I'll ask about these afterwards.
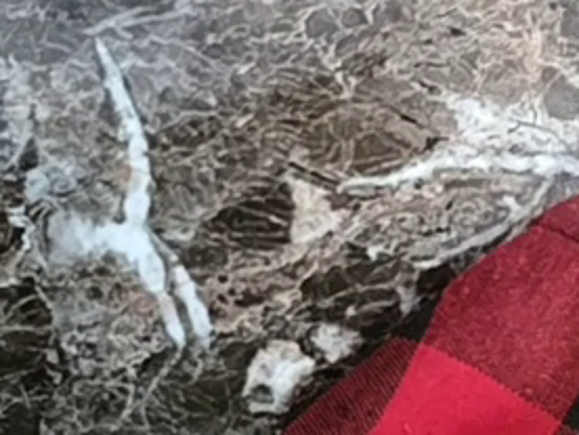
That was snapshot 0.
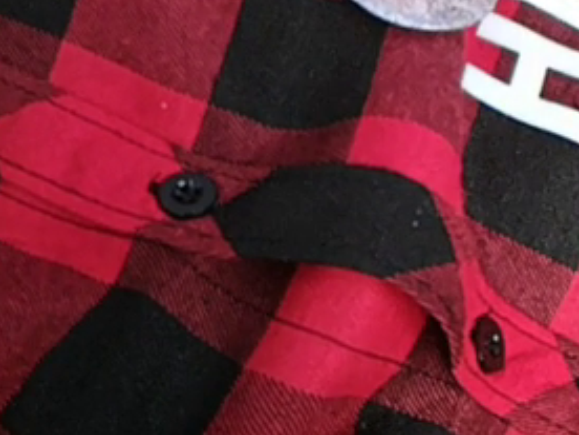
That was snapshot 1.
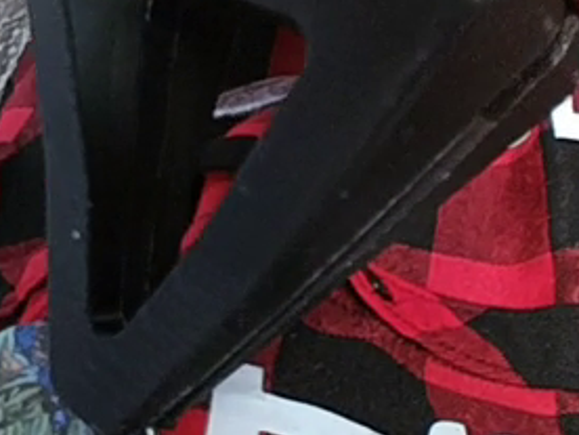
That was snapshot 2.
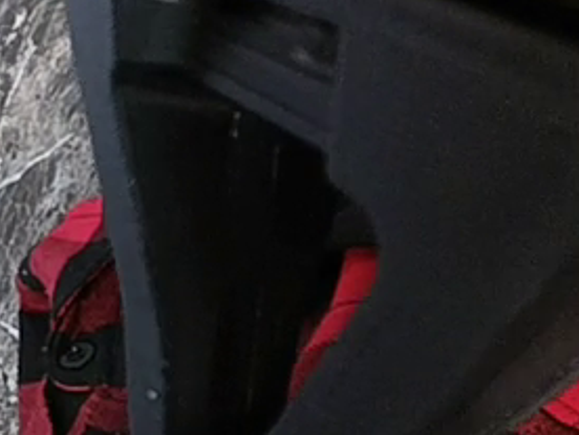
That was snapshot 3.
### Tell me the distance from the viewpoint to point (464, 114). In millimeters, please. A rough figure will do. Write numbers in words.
thirty-nine millimetres

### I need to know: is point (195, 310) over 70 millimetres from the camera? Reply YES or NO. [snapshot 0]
YES

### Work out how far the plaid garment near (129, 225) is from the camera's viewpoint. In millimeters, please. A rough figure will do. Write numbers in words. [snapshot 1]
one hundred fifty millimetres

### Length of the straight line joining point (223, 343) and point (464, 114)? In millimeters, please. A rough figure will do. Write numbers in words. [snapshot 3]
forty-nine millimetres

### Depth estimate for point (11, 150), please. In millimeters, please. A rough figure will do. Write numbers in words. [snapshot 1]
one hundred fifty-four millimetres

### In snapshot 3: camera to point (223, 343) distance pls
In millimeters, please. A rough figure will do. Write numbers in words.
eighty millimetres

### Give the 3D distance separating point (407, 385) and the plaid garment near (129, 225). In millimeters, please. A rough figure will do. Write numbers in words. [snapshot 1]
sixty-nine millimetres

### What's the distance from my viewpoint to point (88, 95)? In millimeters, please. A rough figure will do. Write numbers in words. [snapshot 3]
seventy-two millimetres

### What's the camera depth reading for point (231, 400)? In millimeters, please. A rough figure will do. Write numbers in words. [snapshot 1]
one hundred thirty-eight millimetres

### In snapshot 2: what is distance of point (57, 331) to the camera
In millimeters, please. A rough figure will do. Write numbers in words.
ninety-three millimetres

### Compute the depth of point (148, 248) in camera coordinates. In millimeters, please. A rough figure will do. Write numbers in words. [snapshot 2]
ninety-five millimetres

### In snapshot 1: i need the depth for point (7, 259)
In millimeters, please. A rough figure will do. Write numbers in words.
one hundred forty-seven millimetres

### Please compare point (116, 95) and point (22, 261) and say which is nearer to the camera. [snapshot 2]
point (116, 95)

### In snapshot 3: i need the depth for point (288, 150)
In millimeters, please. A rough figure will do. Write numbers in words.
eighty-four millimetres

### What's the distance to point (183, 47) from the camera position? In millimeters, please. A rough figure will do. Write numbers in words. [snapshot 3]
sixty-seven millimetres

